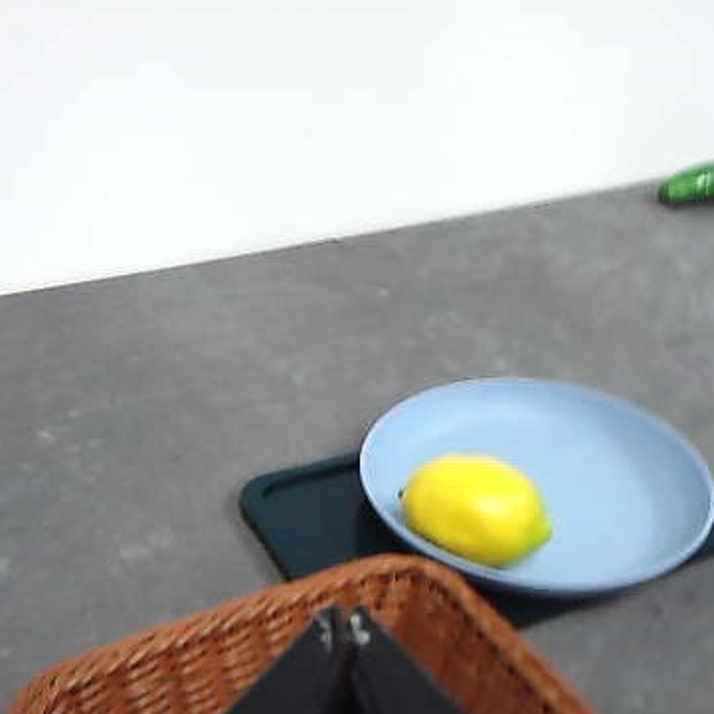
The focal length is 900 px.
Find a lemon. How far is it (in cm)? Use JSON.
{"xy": [475, 505], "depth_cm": 45.5}
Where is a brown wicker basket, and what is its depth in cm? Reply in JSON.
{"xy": [111, 711], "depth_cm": 34.8}
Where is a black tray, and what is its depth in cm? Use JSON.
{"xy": [313, 519], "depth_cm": 52.1}
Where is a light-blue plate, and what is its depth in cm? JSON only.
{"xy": [625, 483], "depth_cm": 56.5}
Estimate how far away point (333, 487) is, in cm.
54.8
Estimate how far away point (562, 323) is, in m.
0.756
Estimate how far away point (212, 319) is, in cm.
73.3
